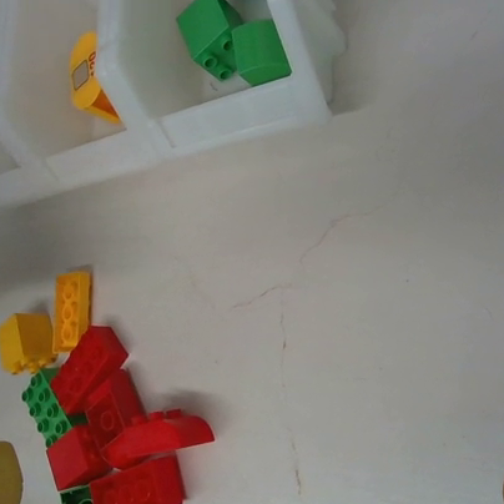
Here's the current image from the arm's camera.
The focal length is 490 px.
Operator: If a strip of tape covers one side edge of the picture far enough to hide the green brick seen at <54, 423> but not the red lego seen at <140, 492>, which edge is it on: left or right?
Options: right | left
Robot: left
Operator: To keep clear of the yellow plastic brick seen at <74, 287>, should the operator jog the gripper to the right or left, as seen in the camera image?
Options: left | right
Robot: right
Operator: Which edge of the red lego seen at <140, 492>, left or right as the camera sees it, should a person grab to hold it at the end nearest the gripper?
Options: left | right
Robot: right
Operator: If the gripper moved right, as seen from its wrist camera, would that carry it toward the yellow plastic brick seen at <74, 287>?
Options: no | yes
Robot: no
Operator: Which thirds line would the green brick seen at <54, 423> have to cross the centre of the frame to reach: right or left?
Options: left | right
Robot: right
